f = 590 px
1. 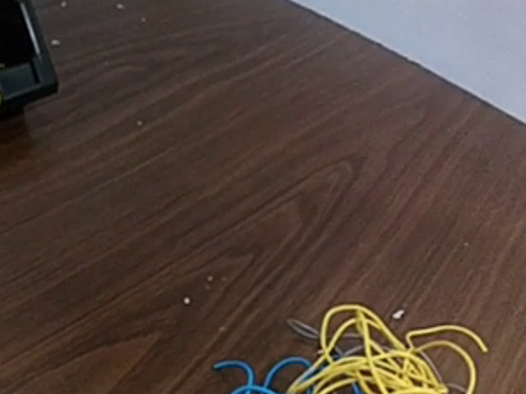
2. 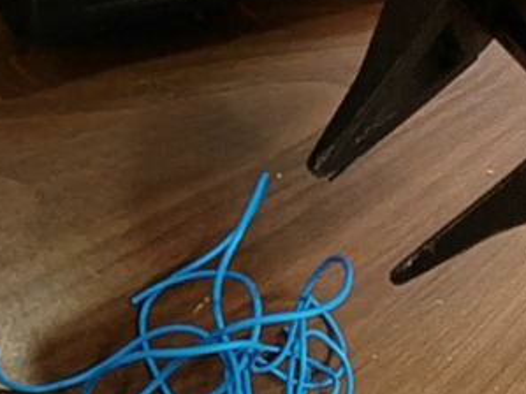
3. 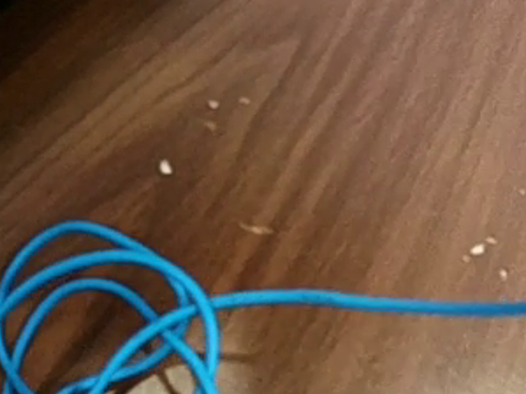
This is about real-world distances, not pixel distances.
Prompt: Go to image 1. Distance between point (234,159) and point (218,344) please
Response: Roughly 16.0 centimetres in a straight line.

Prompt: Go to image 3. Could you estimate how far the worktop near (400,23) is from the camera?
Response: Roughly 17.1 centimetres from the viewpoint.

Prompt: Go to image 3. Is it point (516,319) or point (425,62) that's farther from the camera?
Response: Point (425,62) is the more distant one.

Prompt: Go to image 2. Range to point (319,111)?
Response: About 26.6 centimetres.

